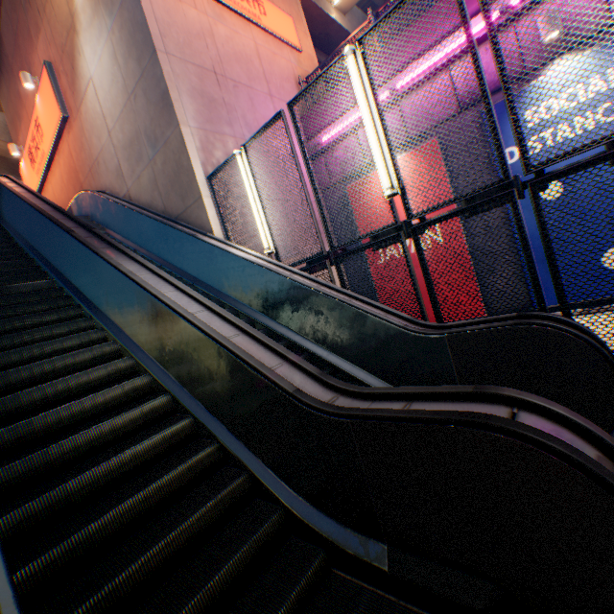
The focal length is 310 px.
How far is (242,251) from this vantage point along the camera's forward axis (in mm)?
5602

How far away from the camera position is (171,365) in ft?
10.7

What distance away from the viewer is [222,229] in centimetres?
644

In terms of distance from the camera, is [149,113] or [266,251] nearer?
[266,251]

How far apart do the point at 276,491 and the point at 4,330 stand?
420 cm

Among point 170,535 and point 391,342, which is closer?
point 170,535

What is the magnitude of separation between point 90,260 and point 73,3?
28.0 ft

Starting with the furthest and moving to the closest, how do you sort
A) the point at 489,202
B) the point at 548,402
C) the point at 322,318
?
the point at 322,318 > the point at 489,202 > the point at 548,402

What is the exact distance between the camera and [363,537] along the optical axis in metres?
2.01

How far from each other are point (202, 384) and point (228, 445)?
61 cm

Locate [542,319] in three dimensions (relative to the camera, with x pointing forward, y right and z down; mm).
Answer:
(3035, 2329, 128)

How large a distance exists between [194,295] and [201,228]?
373 centimetres

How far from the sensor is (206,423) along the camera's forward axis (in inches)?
115

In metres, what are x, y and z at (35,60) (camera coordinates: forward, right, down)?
(10.20, -9.00, -8.17)

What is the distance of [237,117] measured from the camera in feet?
24.3

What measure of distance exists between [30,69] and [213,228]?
11.1 metres

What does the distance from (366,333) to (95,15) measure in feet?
32.2

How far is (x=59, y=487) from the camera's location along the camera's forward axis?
2.33 metres

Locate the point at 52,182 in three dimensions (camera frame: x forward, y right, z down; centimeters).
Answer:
(1195, -992, -484)

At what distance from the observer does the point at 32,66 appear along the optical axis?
1052 centimetres

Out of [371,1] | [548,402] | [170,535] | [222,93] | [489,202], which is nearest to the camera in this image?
[548,402]

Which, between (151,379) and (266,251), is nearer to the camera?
(151,379)

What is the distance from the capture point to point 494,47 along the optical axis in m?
3.09
